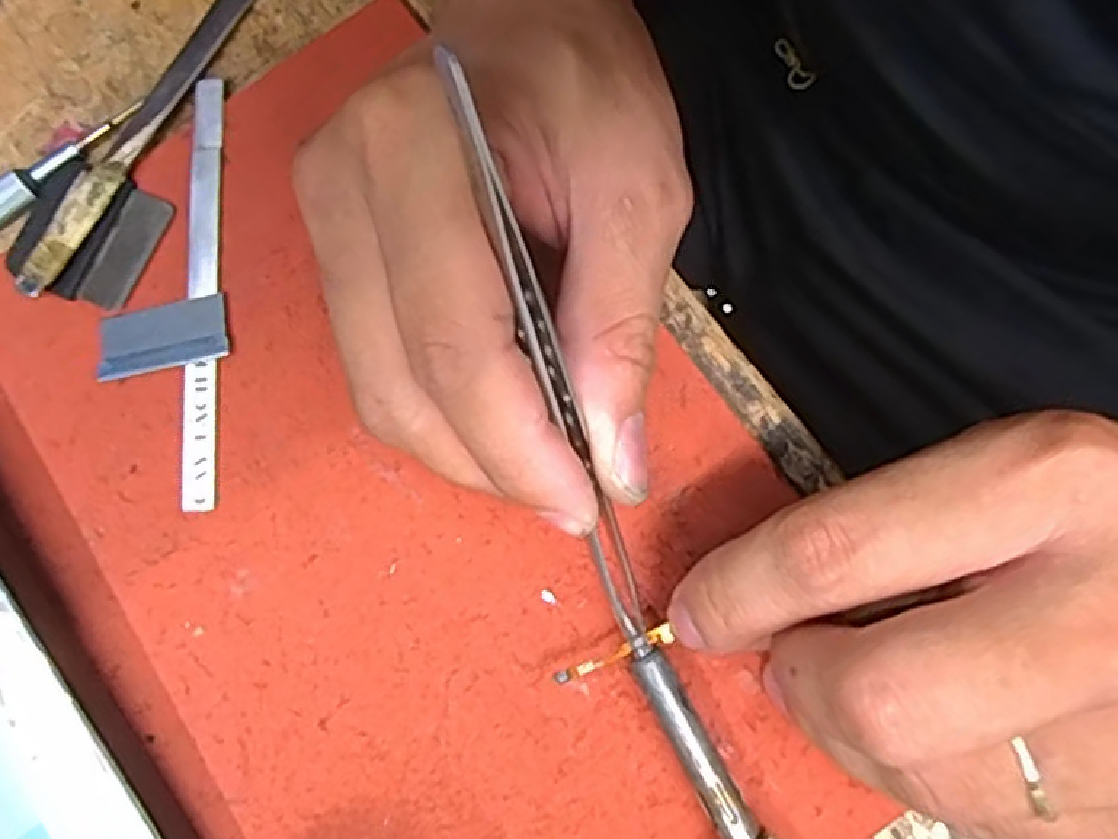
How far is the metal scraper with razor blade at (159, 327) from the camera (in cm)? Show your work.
Edge pixels: (199, 82), (196, 512)
Physical size ≈ 12.0 cm
Apparent size = sqrt((199 - 196)^2 + (512 - 82)^2) = 430 px
Focal length ≈ 890 px
Distance from the camera = focal length * physical size / apparent size = 890 * 12.0 / 430 = 24.8 cm
